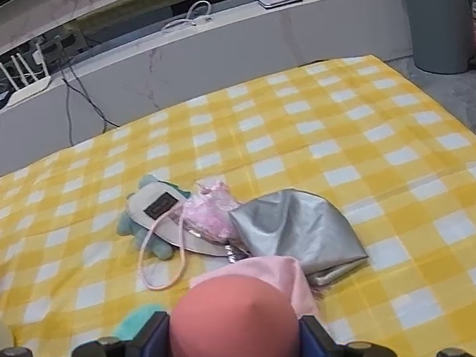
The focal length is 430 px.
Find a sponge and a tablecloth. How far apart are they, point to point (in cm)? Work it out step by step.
Sponge: pixel (234, 341), depth ≈ 11.5 cm
Tablecloth: pixel (444, 204), depth ≈ 31.7 cm
Offset in the image plane ≈ 17.5 cm
Depth offset = 31.7 - 11.5 = 20.2 cm
Straight-line distance = sqrt(offset in the image plane^2 + depth offset^2) = sqrt(17.5^2 + 20.2^2) = 26.7 cm
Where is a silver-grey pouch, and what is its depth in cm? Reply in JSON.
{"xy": [295, 238], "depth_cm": 30.0}
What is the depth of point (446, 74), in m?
1.312
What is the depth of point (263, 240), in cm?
30.0
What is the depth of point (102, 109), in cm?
147.9
